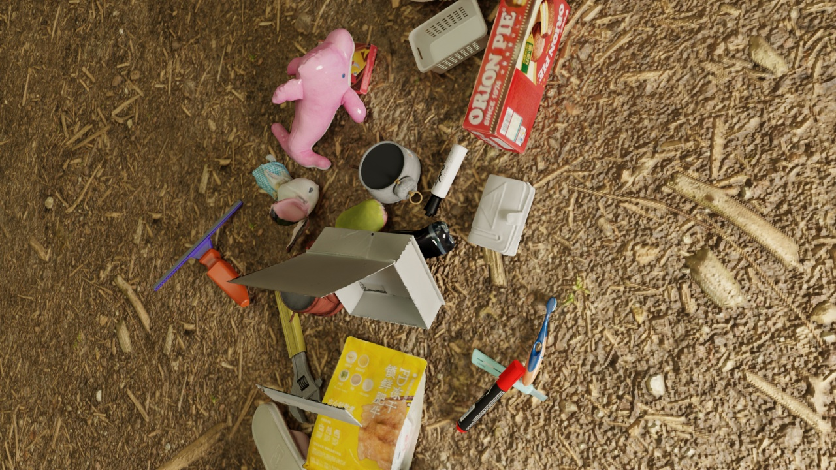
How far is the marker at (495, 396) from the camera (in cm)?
88.4
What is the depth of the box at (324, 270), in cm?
84.5
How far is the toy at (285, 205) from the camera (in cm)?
111.8
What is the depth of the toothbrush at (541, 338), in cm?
86.5
